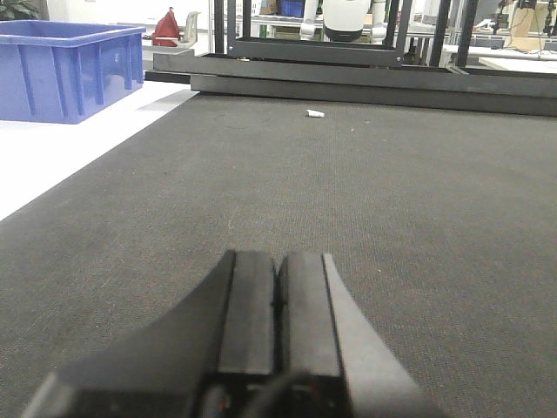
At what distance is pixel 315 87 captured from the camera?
99.6 cm

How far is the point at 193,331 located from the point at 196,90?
1.00m

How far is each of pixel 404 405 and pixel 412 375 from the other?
23.6 cm

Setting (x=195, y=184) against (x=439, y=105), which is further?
(x=439, y=105)

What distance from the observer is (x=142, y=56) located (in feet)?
3.94

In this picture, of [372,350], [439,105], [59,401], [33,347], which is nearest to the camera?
[59,401]

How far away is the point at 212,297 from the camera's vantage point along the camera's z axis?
0.298 feet

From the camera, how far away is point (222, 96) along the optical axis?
3.350 feet

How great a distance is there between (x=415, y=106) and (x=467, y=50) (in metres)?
1.14

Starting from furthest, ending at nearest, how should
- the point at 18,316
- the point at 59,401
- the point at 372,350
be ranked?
1. the point at 18,316
2. the point at 372,350
3. the point at 59,401

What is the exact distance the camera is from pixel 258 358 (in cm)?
7.3

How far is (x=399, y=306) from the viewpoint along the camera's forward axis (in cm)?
32.7

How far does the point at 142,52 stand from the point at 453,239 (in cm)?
102.9

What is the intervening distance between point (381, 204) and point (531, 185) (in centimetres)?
23.4

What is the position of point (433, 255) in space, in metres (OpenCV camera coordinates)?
(0.152, 0.061, 0.397)

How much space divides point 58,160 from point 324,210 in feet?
1.49

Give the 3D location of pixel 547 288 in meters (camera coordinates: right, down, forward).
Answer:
(0.232, 0.082, 0.359)

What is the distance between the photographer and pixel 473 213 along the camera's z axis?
0.49 meters

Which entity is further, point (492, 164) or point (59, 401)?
point (492, 164)

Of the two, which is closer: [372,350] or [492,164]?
[372,350]

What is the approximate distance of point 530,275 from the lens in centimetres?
37.6

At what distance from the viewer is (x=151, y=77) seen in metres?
1.39

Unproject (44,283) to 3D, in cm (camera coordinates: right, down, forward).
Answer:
(-17.4, 7.3, 33.6)
